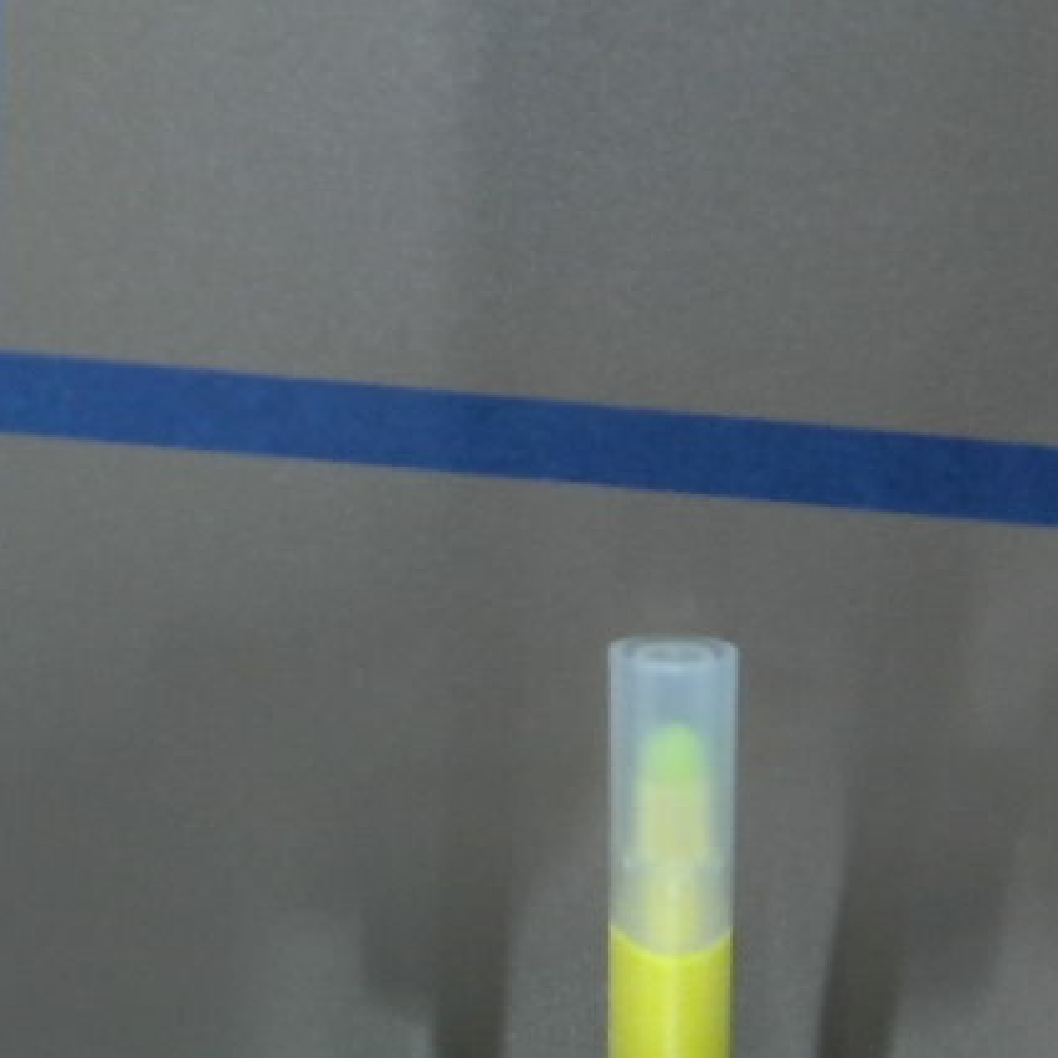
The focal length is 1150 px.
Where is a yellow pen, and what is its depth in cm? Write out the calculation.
Pixel: (676, 684)
Opposite edges: (613, 881), (732, 882)
Size in pixels = √((732 - 613)² + (882 - 881)²) = 119 px
Physical size ≈ 1.5 cm
Distance = focal length · physical size / size in pixels = 1150 · 1.5 / 119 = 14.5 cm
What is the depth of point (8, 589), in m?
0.147
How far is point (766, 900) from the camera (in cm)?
15.3
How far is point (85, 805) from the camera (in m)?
0.151
